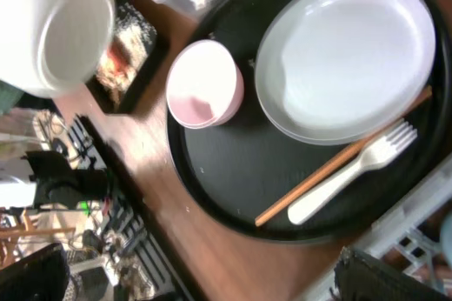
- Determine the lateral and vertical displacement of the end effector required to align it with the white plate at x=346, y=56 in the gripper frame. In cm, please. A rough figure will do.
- 17 cm right / 4 cm up
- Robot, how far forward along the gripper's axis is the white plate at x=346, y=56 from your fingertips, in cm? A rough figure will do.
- 28 cm
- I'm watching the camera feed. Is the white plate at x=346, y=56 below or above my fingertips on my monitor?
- above
